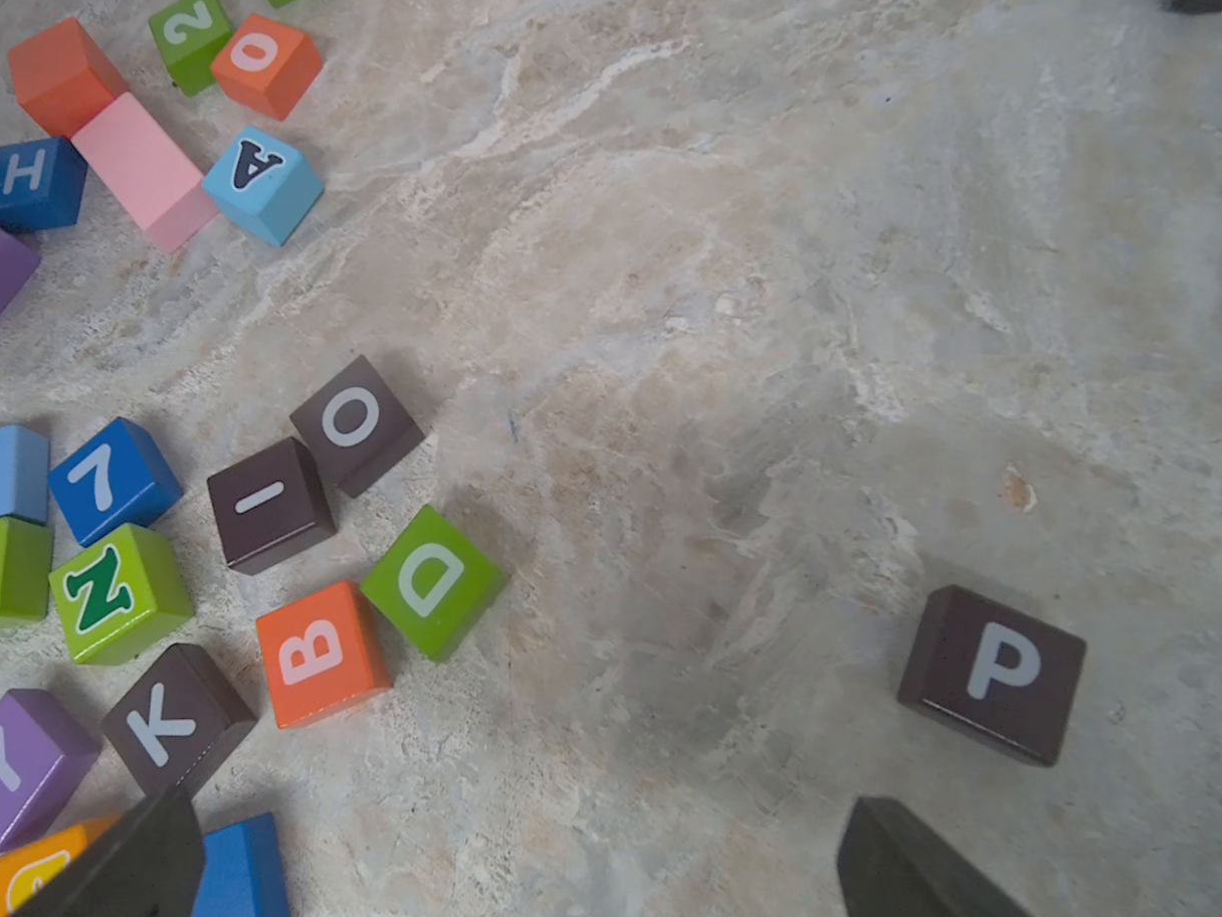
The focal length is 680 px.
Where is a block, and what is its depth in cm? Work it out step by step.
Pixel: (261, 182)
Edge pixels: (235, 223), (292, 147)
Apparent span = sqrt((292 - 235)^2 + (223 - 147)^2) = 95 px
Real span ≈ 3.3 cm
Distance from the camera = focal length * real span / apparent span = 680 * 3.3 / 95 = 23.6 cm
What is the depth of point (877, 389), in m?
0.203
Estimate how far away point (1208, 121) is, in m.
0.210
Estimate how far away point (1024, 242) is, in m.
0.209
